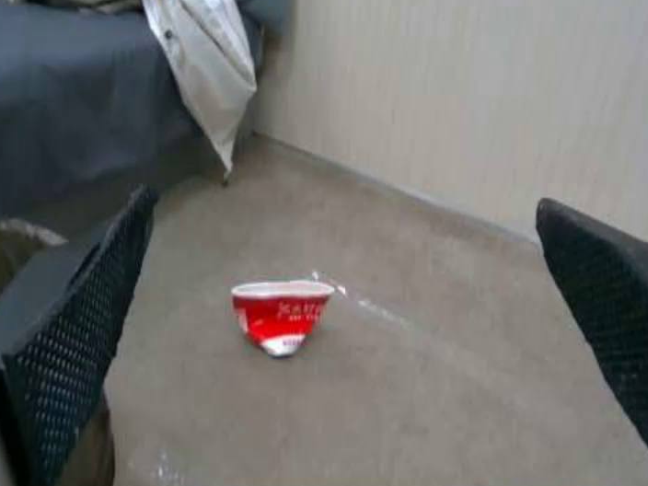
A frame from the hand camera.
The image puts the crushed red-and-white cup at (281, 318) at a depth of 721 mm.
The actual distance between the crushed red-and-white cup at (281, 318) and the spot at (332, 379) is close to 108 mm.
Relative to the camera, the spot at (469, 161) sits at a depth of 1109 mm.
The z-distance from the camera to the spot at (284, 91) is 1260 mm.
